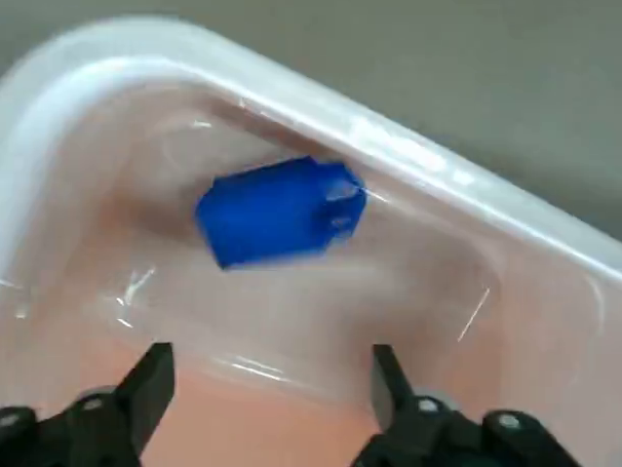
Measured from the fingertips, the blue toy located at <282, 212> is 107 mm away.
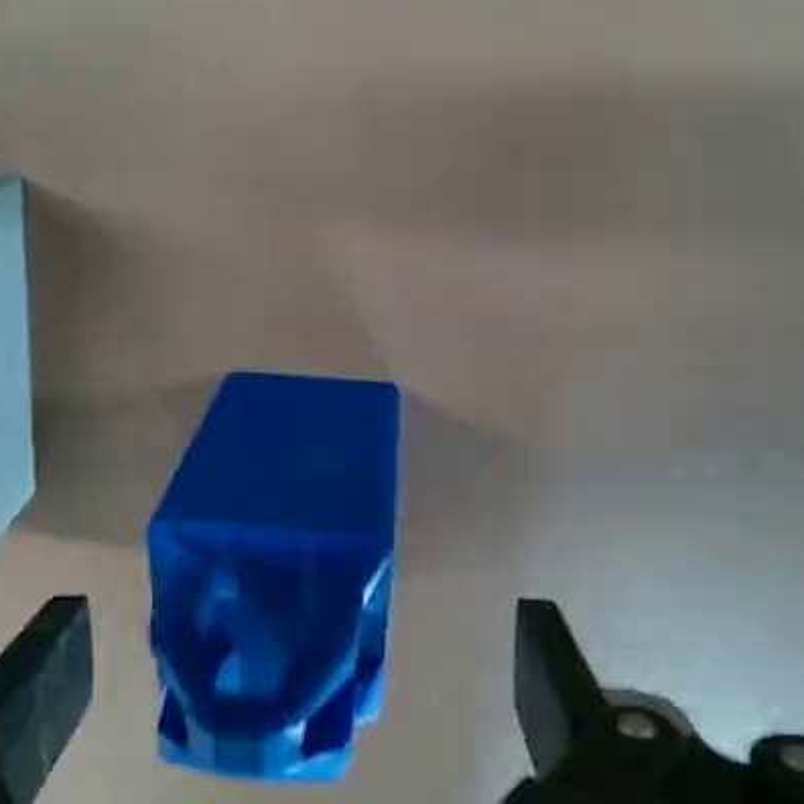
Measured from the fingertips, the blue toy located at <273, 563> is 26 mm away.
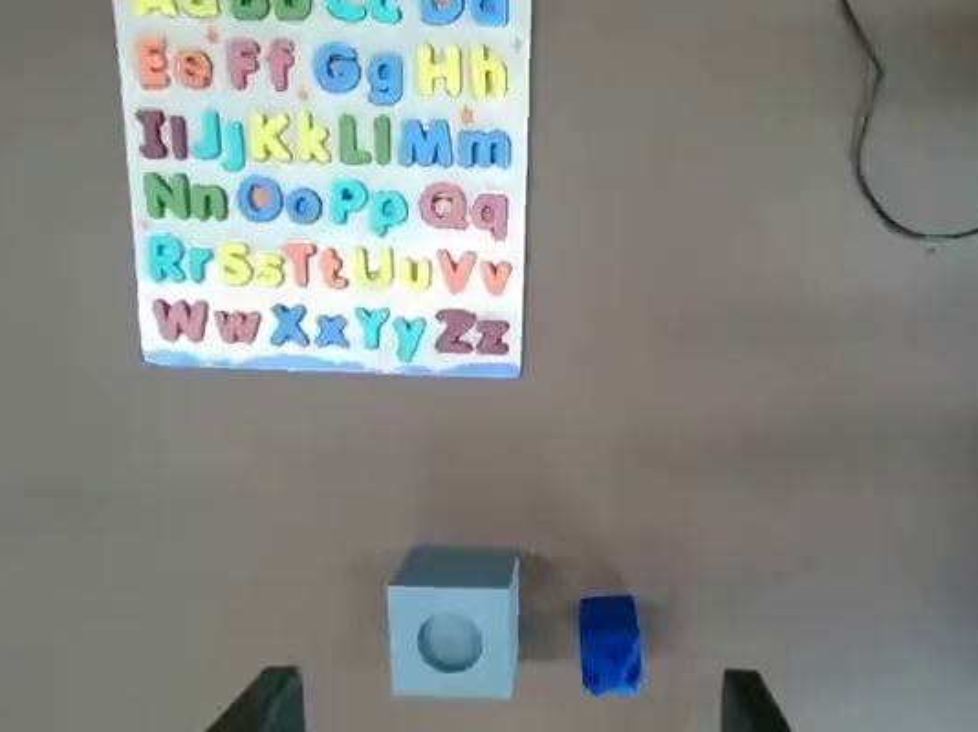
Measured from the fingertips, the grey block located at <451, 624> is 393 mm away.
